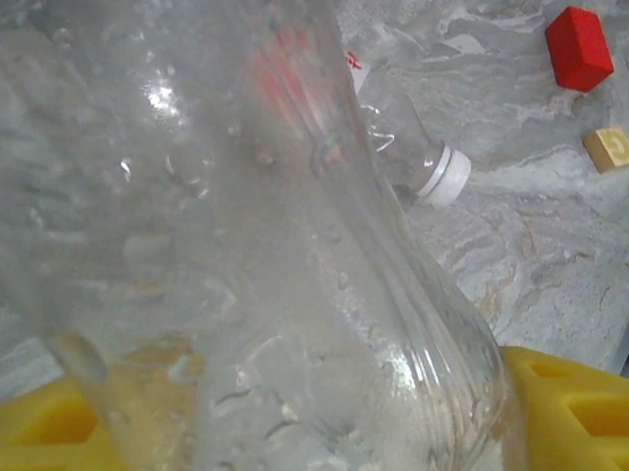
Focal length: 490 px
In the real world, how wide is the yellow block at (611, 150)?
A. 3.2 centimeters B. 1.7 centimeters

A

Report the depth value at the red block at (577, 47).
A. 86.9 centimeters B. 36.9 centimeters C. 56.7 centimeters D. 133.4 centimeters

B

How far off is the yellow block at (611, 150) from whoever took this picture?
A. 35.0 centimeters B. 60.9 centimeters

A

